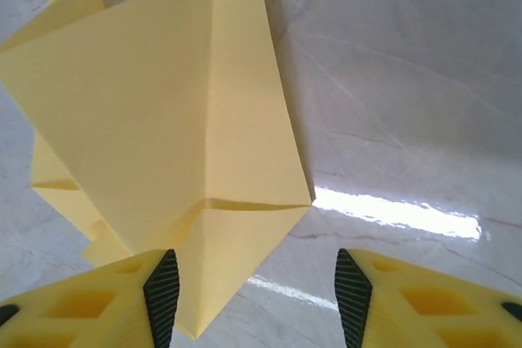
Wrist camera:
Is the closest approach of the TCP's axis to the paper at (148,116) within 3.1 centimetres?
No

fingertips to the paper at (148,116), forward component along the gripper's pointing direction only?
5.3 centimetres

